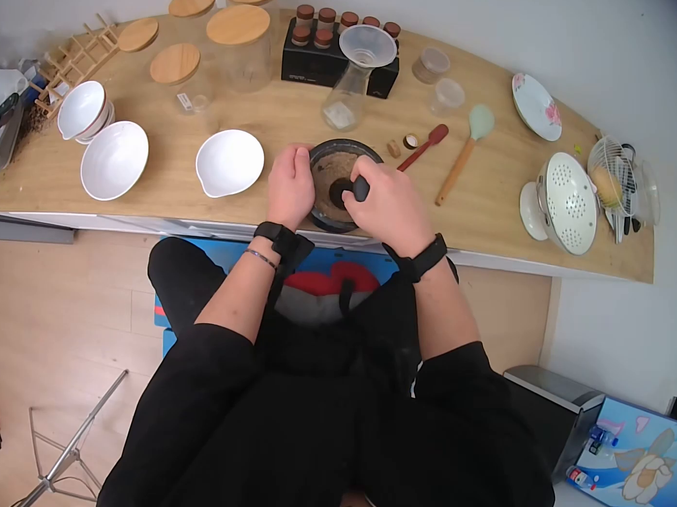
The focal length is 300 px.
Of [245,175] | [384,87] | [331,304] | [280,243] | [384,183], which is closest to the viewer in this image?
[384,183]

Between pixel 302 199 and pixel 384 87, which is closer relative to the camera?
pixel 302 199

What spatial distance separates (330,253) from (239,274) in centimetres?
75.2

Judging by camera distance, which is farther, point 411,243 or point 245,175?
point 245,175

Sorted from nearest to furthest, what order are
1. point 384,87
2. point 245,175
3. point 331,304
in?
point 245,175, point 384,87, point 331,304

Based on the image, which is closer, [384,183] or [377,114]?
[384,183]

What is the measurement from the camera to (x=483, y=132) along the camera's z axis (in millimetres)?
582

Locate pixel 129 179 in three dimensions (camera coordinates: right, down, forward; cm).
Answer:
(-34.4, -12.9, 39.7)

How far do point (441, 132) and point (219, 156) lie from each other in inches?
17.05

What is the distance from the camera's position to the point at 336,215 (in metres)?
0.44

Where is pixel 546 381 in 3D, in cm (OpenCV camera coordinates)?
(138.0, 80.0, 144.5)

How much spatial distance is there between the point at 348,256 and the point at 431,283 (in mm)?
795

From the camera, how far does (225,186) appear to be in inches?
17.11

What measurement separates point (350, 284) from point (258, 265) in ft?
1.04

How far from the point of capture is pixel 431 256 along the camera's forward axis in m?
0.33

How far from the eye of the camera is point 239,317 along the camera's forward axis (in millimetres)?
335

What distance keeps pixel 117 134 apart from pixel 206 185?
8.20 inches

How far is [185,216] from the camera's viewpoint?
0.47m

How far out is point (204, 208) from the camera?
47.1 cm

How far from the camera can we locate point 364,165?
1.116 ft

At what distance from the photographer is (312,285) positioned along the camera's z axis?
2.129ft

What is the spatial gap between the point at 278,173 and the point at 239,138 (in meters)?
0.12

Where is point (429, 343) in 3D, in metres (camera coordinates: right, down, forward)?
(0.119, 0.114, 0.360)
